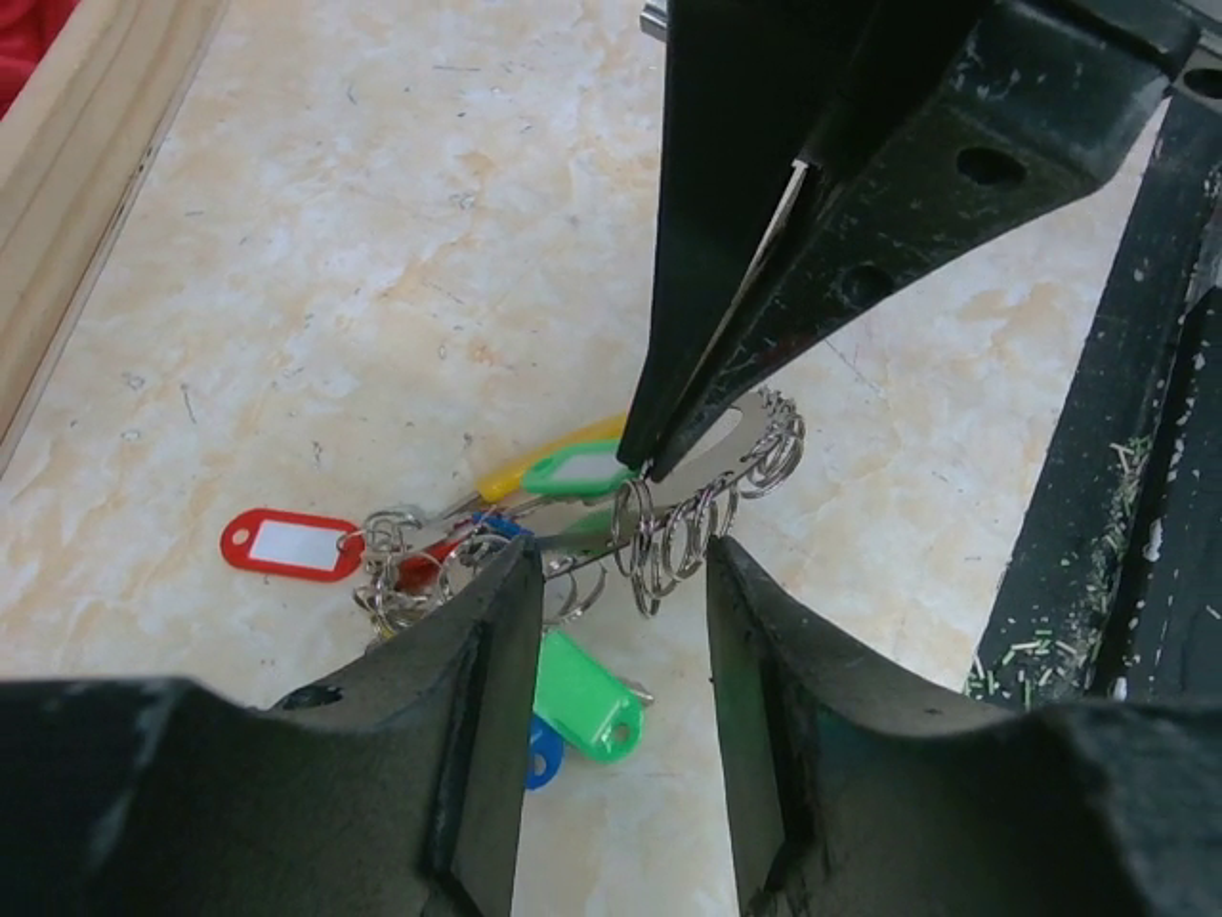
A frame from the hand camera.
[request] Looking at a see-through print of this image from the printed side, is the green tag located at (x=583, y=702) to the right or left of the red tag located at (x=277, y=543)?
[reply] right
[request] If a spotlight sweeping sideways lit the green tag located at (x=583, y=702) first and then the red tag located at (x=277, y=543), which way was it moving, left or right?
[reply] left
